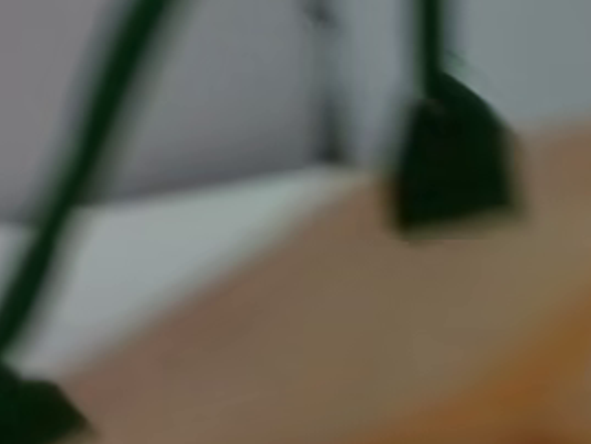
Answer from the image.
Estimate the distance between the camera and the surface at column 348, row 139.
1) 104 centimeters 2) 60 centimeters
1)
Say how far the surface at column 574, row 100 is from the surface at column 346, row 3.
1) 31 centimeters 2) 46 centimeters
1)
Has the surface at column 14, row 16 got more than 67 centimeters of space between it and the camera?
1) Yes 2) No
1)
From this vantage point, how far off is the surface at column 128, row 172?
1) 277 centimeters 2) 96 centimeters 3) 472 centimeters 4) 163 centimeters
2)
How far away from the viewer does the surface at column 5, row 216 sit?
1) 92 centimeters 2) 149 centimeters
1)
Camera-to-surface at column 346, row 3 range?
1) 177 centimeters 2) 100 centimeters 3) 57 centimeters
2)
